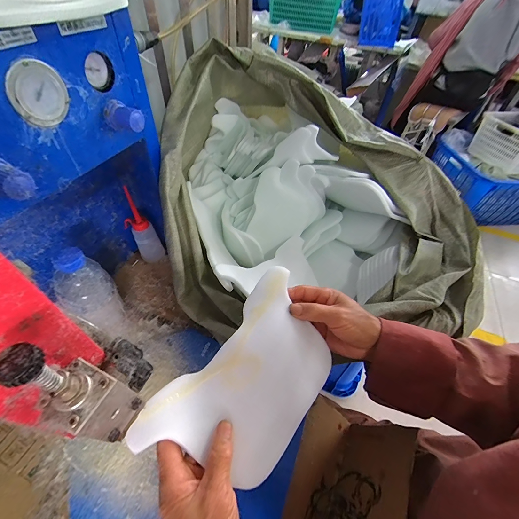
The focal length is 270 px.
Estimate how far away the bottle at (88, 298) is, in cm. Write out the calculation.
Opposite edges: (51, 261), (125, 319)
Real size ≈ 16.3 cm
Size in the image = √((125 − 51)² + (319 − 261)²) = 94 px
Distance from the camera = focal length × real size / size in the image = 270 × 16.3 / 94 = 46.8 cm
